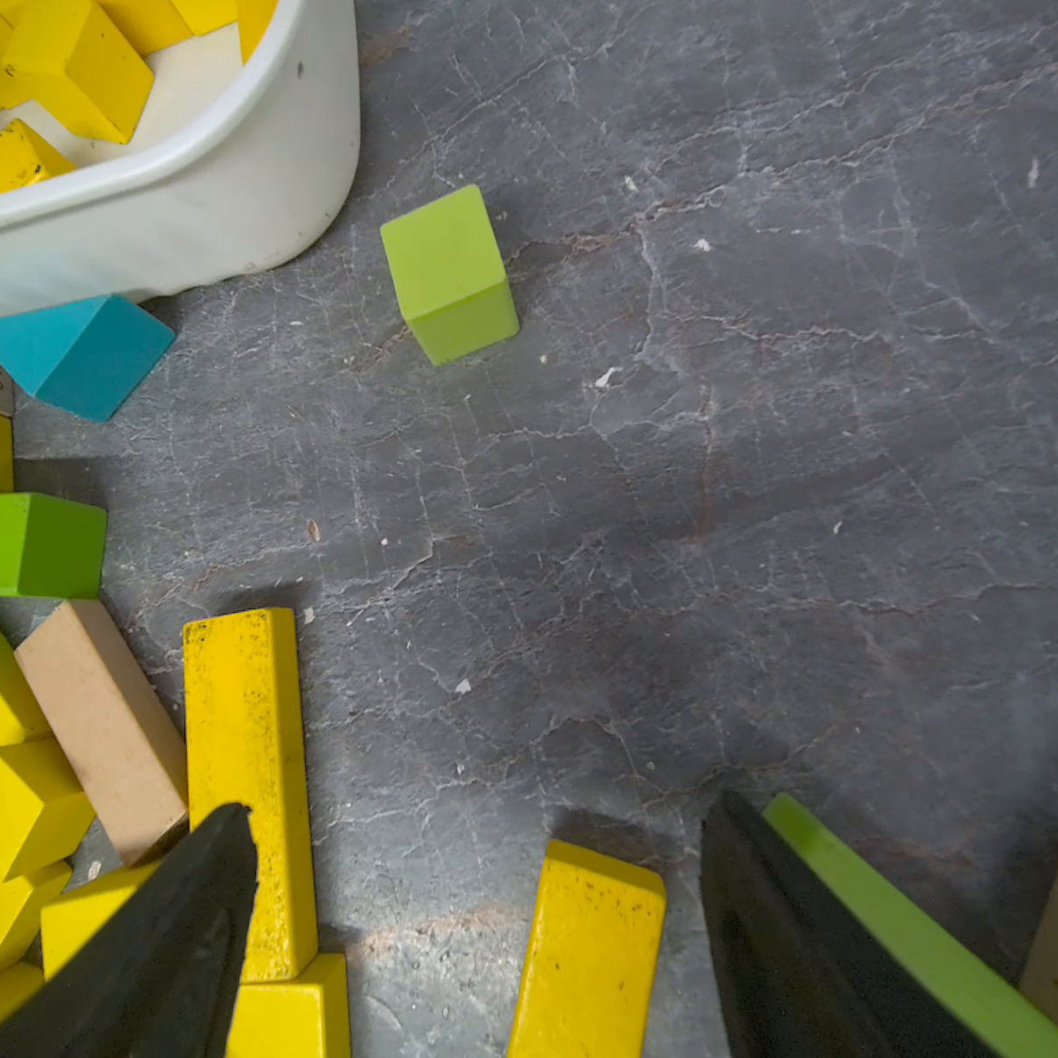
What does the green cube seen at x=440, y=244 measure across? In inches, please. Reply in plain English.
The span of the green cube seen at x=440, y=244 from edge to edge is 1 inch.
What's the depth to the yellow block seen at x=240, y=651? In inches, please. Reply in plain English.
From the viewpoint of this photo, the yellow block seen at x=240, y=651 is 7 inches away.
